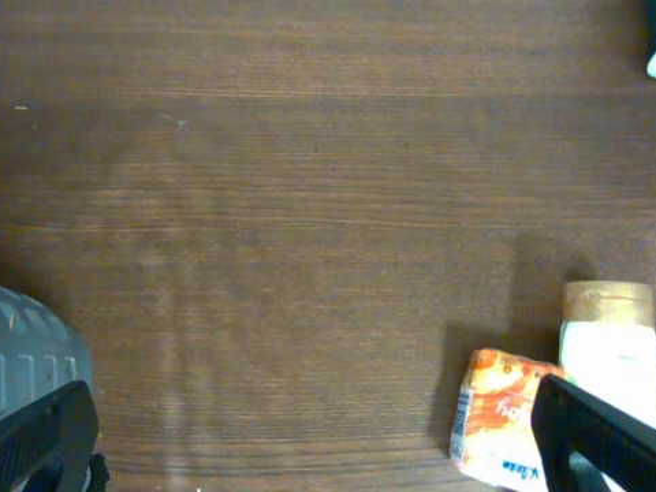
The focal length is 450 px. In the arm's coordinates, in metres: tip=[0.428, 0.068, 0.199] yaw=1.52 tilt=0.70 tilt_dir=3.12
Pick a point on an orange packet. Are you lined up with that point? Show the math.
Orange packet: pixel (494, 446)
Spot straight below the gripper: (323, 373)
Offset right in the image ≈ 0.101 m
Offset up in the image ≈ -0.041 m
Image right, in the arm's axes = (cos(yaw), sin(yaw)) = (cos(1.52), sin(1.52)) = (0.051, 0.999)
Image up, in the arm's axes = (-sin(yaw), cos(yaw)) = (-0.999, 0.051)
Move = offset right × image right + offset up × image up = 0.101 × (0.051, 0.999) + (-0.041) × (-0.999, 0.051) = (0.046, 0.099) m
New position = tip + move = (0.428, 0.068) + (0.046, 0.099) = (0.474, 0.167) m
Length of the move = √(0.046² + 0.099²) = 0.109 m
Lined up (within 0.02 m)? 0.109 ≥ 0.02, so no
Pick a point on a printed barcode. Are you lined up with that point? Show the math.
Printed barcode: pixel (457, 443)
Spot straight below the gripper: (323, 373)
Offset right in the image ≈ 0.083 m
Offset up in the image ≈ -0.042 m
Image right, in the arm's axes = (cos(yaw), sin(yaw)) = (cos(1.52), sin(1.52)) = (0.051, 0.999)
Image up, in the arm's axes = (-sin(yaw), cos(yaw)) = (-0.999, 0.051)
Move = offset right × image right + offset up × image up = 0.083 × (0.051, 0.999) + (-0.042) × (-0.999, 0.051) = (0.046, 0.081) m
New position = tip + move = (0.428, 0.068) + (0.046, 0.081) = (0.474, 0.149) m
Length of the move = √(0.046² + 0.081²) = 0.093 m
Lined up (within 0.02 m)? 0.093 ≥ 0.02, so no
